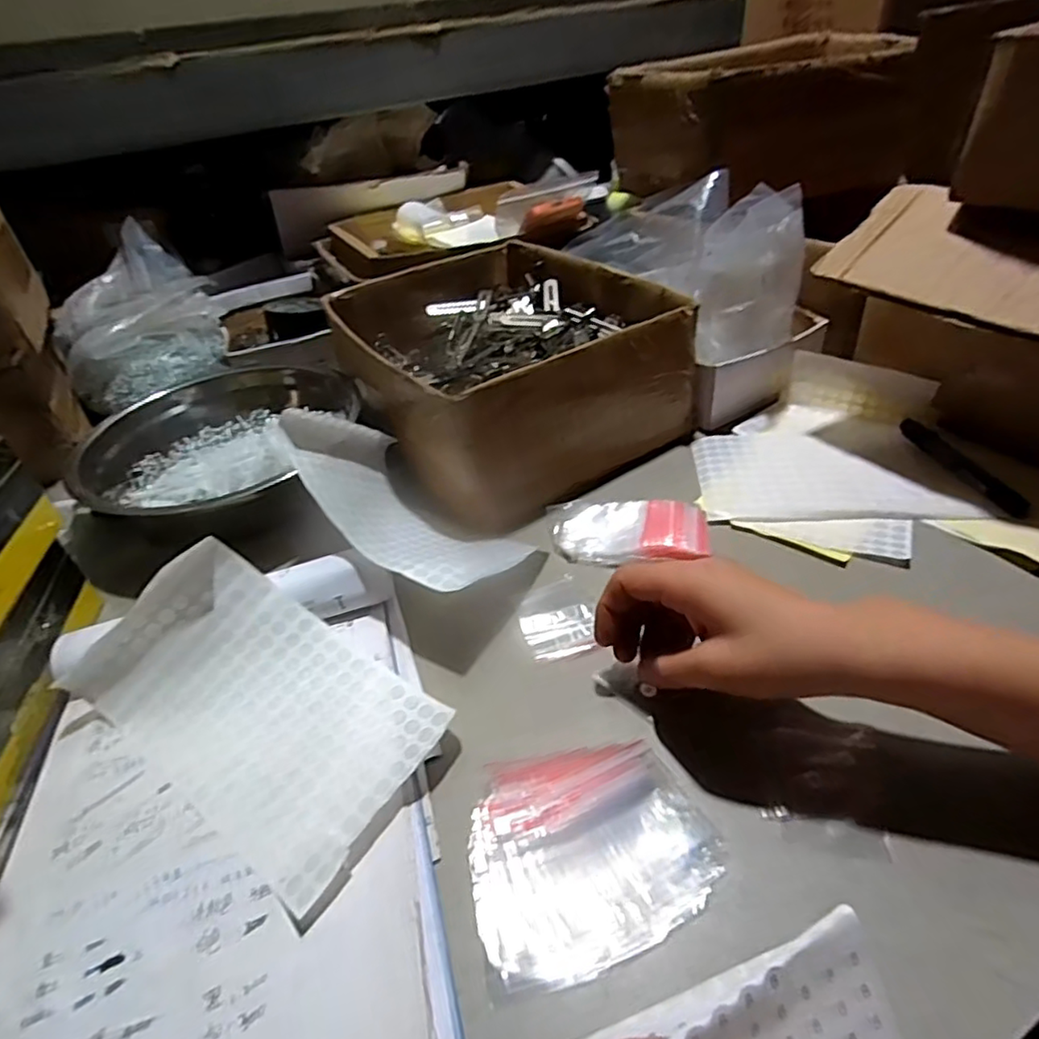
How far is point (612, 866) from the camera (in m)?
0.311
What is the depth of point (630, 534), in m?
0.481
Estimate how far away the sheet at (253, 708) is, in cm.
37.4
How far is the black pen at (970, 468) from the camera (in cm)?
52.7
